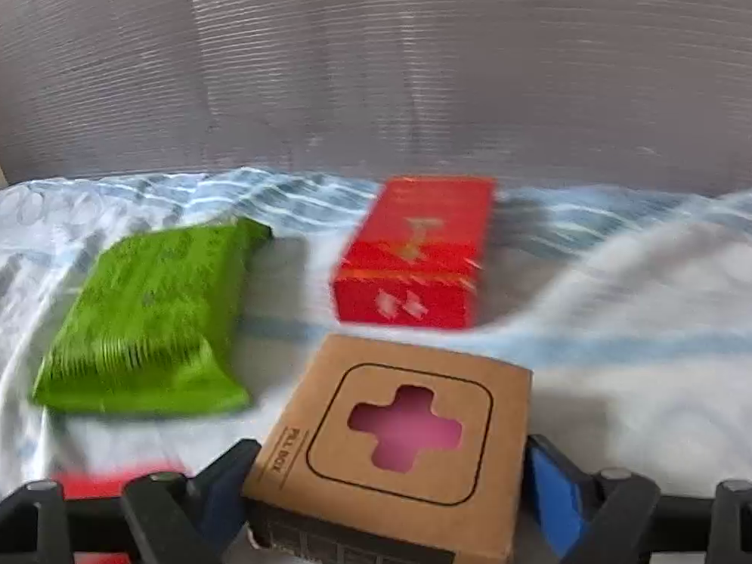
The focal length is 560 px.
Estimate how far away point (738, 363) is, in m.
0.159
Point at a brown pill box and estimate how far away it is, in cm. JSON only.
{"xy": [402, 474], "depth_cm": 11.0}
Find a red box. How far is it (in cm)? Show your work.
Pixel: (413, 251)
Endpoints: (347, 247), (482, 255)
Apparent size = √((482 − 347)² + (255 − 247)²) = 135 px
Actual size ≈ 5.1 cm
Distance from the camera = focal length × actual size / apparent size = 560 × 5.1 / 135 = 21.2 cm
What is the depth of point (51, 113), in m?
0.355
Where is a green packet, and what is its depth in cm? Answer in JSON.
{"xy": [153, 323], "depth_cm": 18.6}
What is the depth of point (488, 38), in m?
0.247
